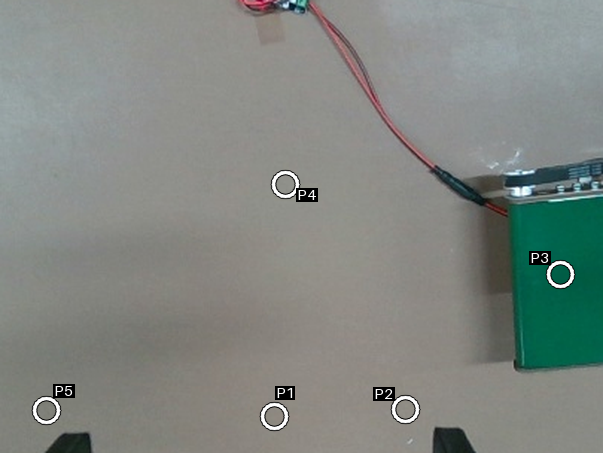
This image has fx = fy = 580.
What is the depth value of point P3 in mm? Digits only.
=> 493
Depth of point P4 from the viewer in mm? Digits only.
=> 557
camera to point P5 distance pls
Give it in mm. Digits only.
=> 609
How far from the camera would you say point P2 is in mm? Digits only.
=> 593
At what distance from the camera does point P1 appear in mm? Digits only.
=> 600
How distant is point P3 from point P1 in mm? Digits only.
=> 314
